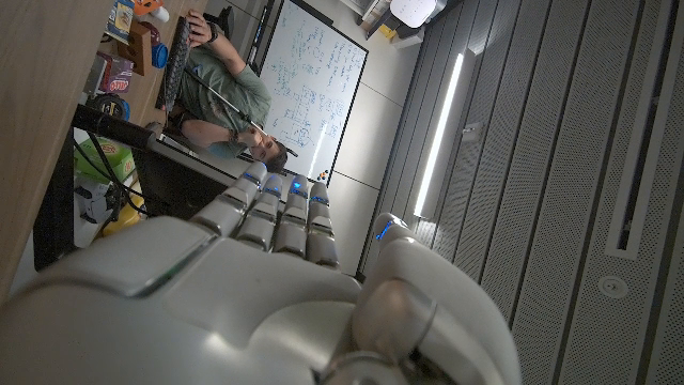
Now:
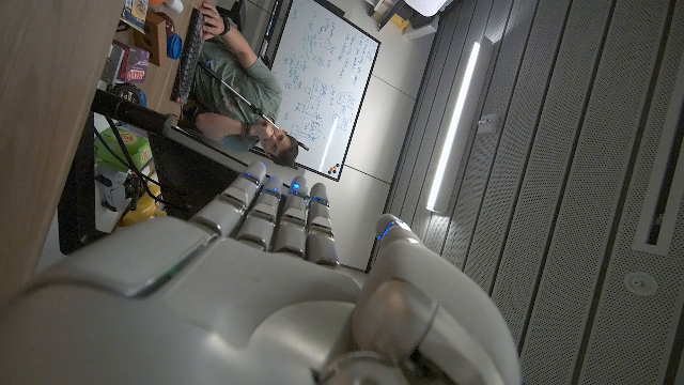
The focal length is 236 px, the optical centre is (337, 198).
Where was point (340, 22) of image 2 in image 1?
[328, 31]
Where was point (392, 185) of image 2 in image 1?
[381, 191]
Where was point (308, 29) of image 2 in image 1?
[297, 37]
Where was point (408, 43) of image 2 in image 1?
[396, 52]
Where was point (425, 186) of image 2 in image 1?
[413, 193]
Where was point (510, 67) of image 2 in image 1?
[492, 79]
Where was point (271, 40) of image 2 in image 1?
[260, 47]
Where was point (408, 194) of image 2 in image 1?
[396, 200]
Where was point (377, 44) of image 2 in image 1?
[365, 52]
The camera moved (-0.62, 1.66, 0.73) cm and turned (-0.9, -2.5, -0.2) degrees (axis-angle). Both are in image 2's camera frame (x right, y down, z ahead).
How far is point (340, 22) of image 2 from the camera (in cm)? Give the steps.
In image 1: (328, 31)
Lens distortion: small, but non-square pixels can throw off triangulation
Depth by eye ~ 196.6 cm
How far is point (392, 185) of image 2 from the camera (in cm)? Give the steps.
In image 1: (381, 191)
Lens distortion: small
With the camera's turn undone = (381, 191) rotated by (0.9, 2.5, 0.2) degrees = (392, 187)
Shift in y = 187 - 185 = 2 px, too small to triangulate
Depth by eye ~ 242.6 cm
